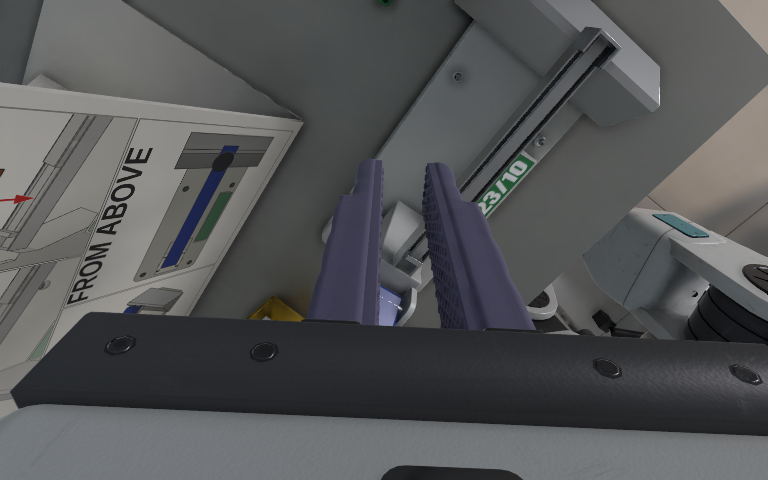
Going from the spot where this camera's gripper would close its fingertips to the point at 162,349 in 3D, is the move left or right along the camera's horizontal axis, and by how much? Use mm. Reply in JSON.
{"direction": "left", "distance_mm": 46}

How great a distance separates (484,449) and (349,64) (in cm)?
31.4

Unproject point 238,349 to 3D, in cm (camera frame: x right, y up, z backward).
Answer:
(-2.5, -1.9, -7.3)

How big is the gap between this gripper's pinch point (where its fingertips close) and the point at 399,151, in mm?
146

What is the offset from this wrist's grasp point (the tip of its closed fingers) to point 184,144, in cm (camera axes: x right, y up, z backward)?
(-12.9, 3.1, -5.2)

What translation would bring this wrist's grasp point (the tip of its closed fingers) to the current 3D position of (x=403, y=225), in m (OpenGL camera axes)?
(0.007, -0.015, -0.149)

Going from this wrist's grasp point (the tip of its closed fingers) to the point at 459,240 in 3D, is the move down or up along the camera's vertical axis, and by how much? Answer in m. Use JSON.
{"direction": "down", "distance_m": 0.027}

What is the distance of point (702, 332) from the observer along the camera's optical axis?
49.3cm

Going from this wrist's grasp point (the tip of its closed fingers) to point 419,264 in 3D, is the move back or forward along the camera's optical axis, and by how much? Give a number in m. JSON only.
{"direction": "forward", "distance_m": 0.109}

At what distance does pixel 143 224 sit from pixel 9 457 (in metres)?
0.26

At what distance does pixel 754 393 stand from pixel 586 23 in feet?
0.90

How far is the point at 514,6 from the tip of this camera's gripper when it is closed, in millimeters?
155

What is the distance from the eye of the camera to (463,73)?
1.026 feet

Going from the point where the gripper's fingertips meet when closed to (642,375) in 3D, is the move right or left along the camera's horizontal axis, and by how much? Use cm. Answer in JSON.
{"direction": "right", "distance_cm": 3.4}

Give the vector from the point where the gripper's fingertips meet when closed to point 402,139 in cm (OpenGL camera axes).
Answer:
(0.6, 5.3, -13.4)

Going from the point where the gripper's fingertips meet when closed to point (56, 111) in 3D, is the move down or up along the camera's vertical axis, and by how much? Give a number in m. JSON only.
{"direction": "up", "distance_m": 0.029}

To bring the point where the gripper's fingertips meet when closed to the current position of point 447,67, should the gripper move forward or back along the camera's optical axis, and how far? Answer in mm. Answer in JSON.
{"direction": "forward", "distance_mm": 107}

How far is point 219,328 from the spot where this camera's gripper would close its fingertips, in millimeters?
142

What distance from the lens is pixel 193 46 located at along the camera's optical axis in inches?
12.55

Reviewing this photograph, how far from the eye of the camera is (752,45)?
1.038 feet
